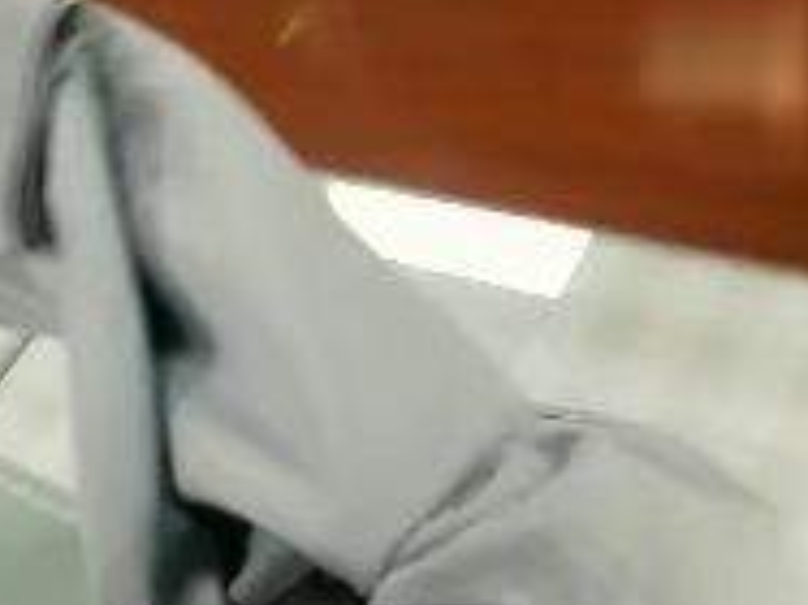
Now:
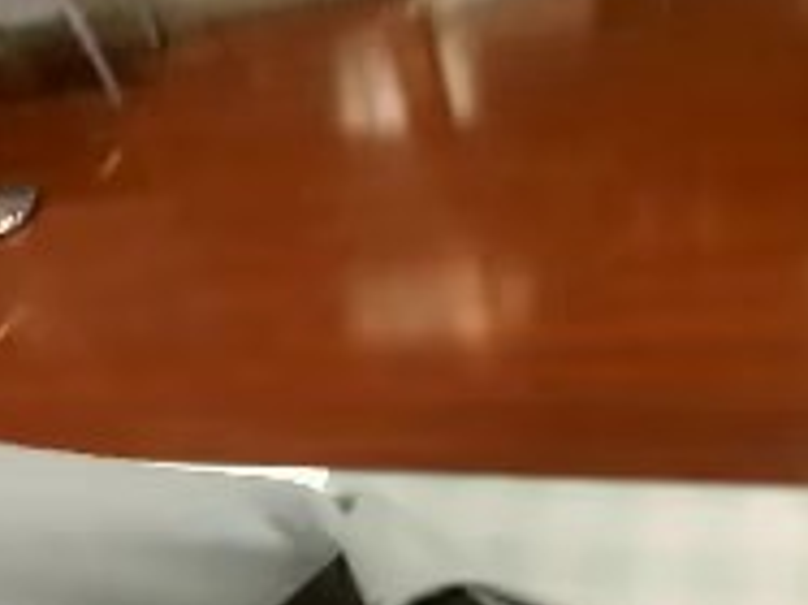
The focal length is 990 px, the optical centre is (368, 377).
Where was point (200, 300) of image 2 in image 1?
[504, 18]
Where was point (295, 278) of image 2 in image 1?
[621, 2]
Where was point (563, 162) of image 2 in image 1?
out of view
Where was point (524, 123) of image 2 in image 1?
out of view
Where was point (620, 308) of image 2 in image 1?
out of view
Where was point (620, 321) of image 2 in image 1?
out of view
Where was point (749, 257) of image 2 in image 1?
out of view
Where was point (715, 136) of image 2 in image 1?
out of view
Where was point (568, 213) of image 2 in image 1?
out of view
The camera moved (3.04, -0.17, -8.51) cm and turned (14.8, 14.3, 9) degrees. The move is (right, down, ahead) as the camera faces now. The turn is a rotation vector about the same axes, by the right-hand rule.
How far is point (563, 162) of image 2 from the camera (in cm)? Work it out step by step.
In image 1: out of view, so can't triangulate
Depth ~ 96.3 cm
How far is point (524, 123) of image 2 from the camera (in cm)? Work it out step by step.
In image 1: out of view, so can't triangulate
Depth ~ 102.6 cm
